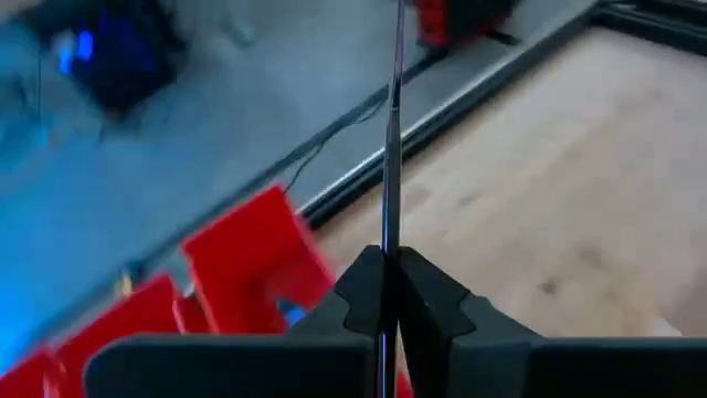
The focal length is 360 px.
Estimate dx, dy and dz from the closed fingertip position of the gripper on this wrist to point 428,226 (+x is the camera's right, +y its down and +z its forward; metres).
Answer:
(0.072, 0.008, 0.298)

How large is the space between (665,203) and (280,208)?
1.287 ft

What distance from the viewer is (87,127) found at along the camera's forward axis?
7.929 feet

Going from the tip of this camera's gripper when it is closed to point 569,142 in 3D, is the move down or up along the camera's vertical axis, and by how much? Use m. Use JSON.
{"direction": "up", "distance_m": 0.093}

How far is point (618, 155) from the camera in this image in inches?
15.99

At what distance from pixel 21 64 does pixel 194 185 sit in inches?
68.54

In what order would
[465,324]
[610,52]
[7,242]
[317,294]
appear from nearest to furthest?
[465,324]
[317,294]
[610,52]
[7,242]

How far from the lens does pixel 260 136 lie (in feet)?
6.662

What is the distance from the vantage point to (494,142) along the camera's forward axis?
45.9 cm

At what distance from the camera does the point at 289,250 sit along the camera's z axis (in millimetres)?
396

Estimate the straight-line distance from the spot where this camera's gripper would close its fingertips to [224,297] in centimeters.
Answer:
28.4

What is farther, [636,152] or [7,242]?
[7,242]

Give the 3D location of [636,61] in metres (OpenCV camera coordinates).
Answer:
(0.386, -0.194, 0.487)

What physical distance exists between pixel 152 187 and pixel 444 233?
1981mm

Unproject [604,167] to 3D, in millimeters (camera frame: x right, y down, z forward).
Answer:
(281, -40, 400)

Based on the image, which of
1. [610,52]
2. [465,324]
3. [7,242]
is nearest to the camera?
[465,324]

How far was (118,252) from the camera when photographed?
5.683ft

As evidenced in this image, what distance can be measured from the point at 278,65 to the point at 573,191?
234.3 cm

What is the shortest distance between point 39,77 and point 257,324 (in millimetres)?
3274

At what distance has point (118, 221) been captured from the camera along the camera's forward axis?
1854 mm

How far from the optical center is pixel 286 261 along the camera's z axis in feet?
1.317

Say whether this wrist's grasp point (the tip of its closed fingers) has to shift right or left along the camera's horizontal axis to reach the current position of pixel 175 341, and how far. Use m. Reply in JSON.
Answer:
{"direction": "left", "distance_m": 0.028}

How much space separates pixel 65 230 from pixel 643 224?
240.8cm

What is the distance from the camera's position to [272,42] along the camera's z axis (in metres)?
2.602

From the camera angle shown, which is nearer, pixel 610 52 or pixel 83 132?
pixel 610 52

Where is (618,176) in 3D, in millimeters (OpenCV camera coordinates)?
(289, -29, 390)

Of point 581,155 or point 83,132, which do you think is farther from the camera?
point 83,132
